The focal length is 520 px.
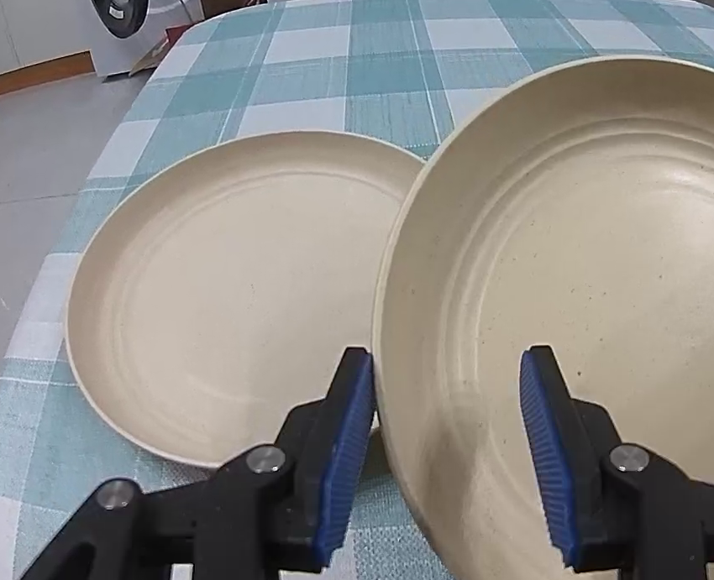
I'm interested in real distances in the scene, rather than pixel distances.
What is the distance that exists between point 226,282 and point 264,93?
0.199m

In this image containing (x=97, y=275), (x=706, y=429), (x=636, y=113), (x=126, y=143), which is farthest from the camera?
(x=126, y=143)

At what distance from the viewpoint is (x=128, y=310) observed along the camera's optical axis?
0.241m

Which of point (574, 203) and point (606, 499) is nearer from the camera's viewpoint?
point (606, 499)

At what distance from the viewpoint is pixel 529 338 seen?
151 millimetres

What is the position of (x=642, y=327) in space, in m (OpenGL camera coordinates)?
(0.091, -0.014, -0.148)

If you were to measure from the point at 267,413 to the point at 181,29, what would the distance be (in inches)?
46.54

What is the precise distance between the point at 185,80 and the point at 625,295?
40.4 cm

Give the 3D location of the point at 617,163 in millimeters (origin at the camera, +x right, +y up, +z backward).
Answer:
(92, 44, -162)

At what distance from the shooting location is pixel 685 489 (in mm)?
63

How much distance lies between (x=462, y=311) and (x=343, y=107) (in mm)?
247

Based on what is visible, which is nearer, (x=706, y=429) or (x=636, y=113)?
(x=706, y=429)

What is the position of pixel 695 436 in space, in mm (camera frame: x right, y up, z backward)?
(104, -50, -133)

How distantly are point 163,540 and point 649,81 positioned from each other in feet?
0.641

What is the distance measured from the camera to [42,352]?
236 mm

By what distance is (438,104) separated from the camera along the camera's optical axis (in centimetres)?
34.6

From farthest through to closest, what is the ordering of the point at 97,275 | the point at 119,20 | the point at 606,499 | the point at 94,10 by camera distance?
1. the point at 94,10
2. the point at 119,20
3. the point at 97,275
4. the point at 606,499

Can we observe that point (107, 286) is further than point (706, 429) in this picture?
Yes

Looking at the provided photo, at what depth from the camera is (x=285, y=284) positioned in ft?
0.812

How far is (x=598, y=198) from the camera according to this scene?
0.530 ft

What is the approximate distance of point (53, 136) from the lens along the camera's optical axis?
1.314 meters

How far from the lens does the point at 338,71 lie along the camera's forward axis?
39.5 centimetres

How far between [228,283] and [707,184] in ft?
0.713
